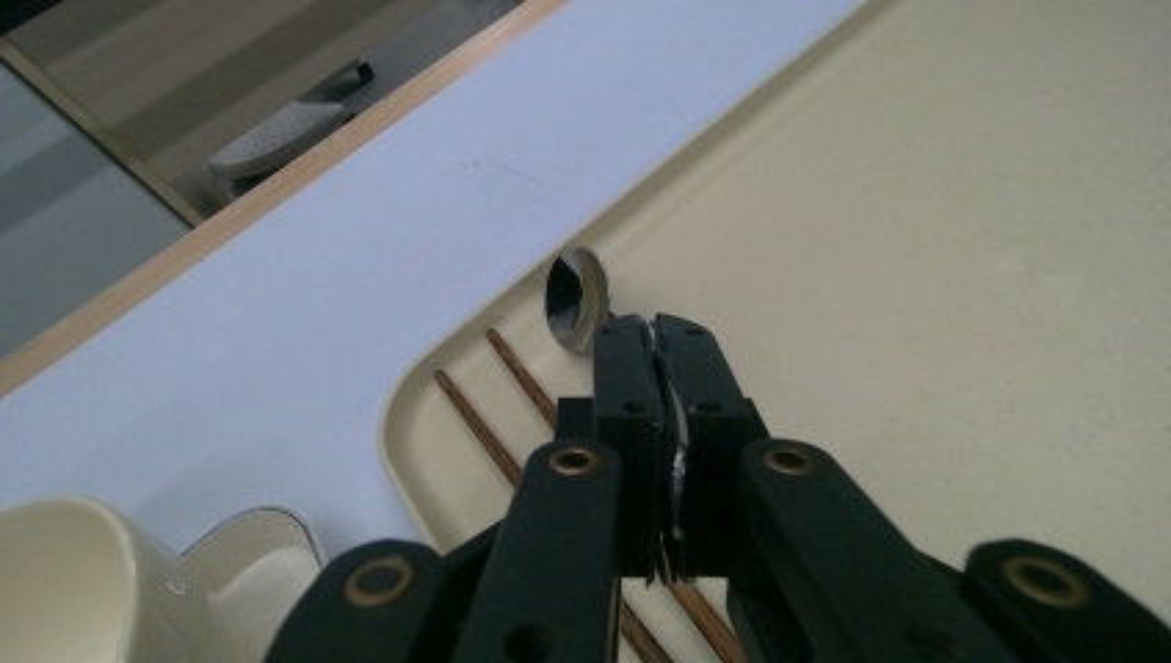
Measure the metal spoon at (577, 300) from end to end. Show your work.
Real size ≈ 3.5 cm
Edges: (577, 250), (577, 352)
Size in pixels = 352 - 250 = 102 px
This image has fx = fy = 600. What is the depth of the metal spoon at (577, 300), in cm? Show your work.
Depth = focal length × real size / size in pixels = 600 × 3.5 / 102 = 20.6 cm
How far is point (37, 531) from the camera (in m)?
0.166
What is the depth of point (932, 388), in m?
0.171
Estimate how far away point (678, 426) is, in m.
0.084
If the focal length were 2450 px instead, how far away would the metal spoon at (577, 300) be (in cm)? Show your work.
Depth = focal length × real size / size in pixels = 2450 × 3.5 / 102 = 84.1 cm
